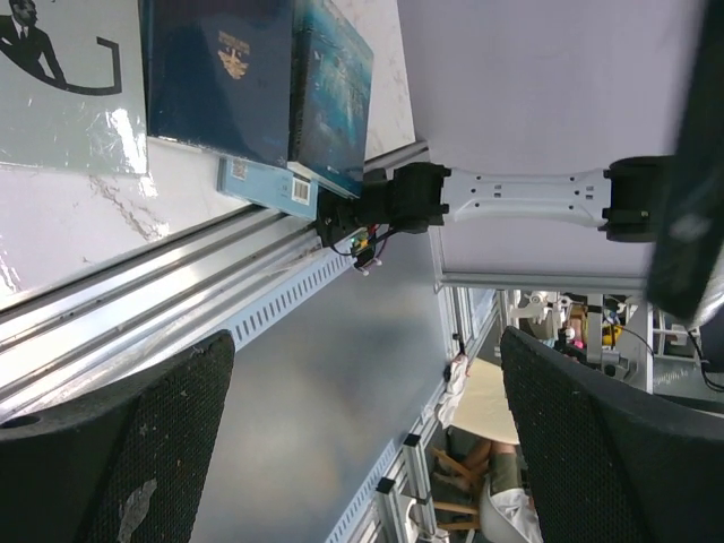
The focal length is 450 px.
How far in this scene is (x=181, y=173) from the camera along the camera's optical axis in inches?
16.14

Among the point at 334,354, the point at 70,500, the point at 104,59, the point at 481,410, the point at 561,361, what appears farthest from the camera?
the point at 481,410

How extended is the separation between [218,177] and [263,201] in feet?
0.184

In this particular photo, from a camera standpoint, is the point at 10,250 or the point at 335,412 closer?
the point at 10,250

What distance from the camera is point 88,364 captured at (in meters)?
0.343

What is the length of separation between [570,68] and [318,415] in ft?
2.212

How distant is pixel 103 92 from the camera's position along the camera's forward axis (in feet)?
1.068

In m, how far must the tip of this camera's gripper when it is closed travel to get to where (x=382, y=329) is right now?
0.609

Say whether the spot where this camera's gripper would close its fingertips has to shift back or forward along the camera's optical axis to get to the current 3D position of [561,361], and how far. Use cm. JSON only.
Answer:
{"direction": "back", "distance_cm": 4.3}

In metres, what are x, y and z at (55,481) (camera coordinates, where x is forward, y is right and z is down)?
(0.064, -0.046, 0.030)

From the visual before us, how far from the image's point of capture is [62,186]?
323mm

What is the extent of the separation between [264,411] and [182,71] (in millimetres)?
361

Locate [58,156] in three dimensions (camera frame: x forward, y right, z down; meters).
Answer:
(0.302, -0.214, -0.081)

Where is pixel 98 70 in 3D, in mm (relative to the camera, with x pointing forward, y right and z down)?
(322, -199, -150)

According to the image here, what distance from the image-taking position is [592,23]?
2.236 feet

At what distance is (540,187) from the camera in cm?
52.7

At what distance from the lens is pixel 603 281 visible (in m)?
0.824

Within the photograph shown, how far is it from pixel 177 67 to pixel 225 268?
0.628ft

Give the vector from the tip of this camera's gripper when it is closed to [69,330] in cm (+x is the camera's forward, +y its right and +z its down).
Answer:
(18.2, -22.4, 2.4)

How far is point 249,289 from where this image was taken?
0.486m

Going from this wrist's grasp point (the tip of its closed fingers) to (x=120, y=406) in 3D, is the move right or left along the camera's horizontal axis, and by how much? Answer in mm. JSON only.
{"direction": "left", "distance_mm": 44}

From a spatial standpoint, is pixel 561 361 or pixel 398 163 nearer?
pixel 561 361

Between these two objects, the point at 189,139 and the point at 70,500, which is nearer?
the point at 70,500

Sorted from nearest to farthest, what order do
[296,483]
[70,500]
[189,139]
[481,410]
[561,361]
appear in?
[70,500], [561,361], [189,139], [296,483], [481,410]

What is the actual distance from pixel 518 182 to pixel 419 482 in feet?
2.024

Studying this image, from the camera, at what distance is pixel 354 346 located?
678 millimetres

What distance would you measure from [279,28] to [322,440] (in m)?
0.513
